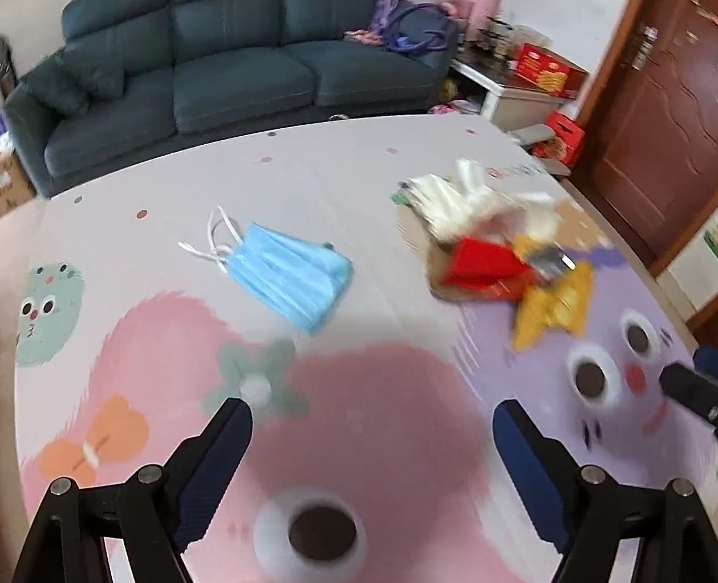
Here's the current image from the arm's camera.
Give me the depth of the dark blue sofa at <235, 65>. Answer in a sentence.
The camera sees the dark blue sofa at <235, 65> at a depth of 1355mm.

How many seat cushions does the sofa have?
Three

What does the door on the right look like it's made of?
Brown wood

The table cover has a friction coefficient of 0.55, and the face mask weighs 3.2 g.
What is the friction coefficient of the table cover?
The table cover's friction coefficient is 0.55.

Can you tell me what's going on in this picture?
A gripper hovers over a table with a cartoon-printed cover, where a blue face mask and a pile of crumpled wrappers lie in front of a dark sofa.

